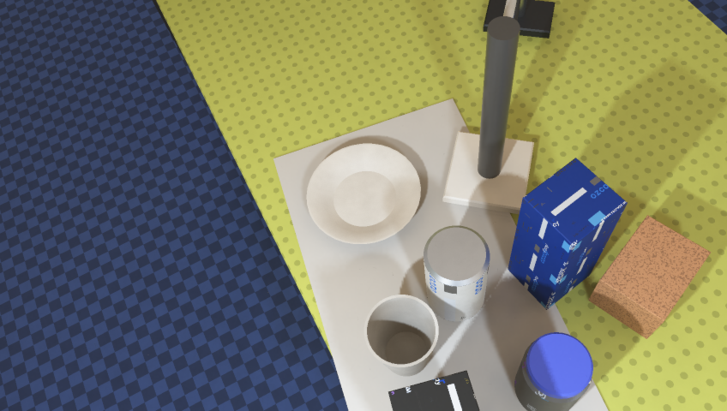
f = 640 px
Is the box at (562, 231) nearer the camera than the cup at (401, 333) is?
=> Yes.
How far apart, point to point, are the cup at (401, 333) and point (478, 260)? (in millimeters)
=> 150 millimeters.
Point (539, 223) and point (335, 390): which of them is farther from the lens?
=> Point (335, 390).
